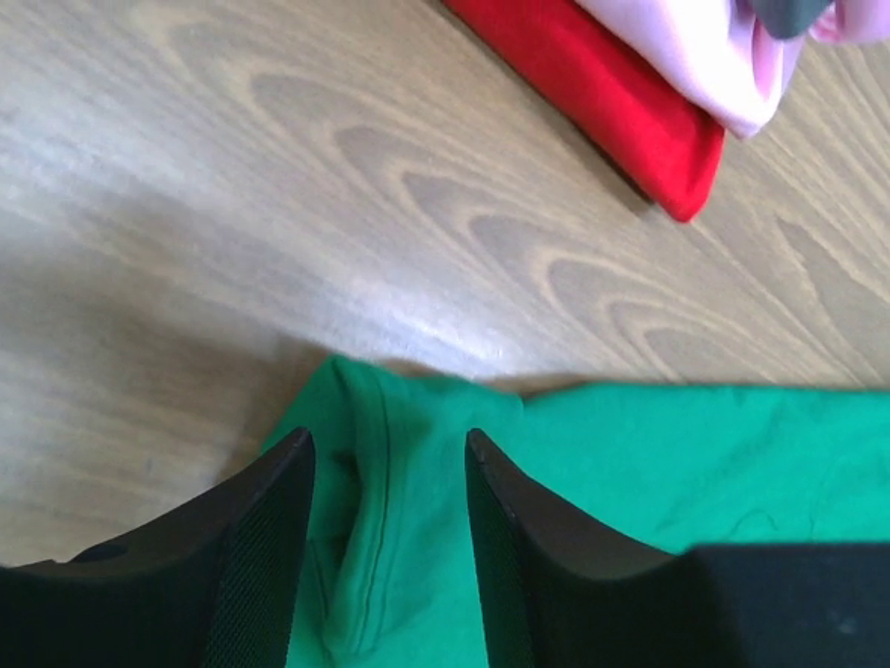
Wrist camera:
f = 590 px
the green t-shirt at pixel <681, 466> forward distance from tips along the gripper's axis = 0.046 metres
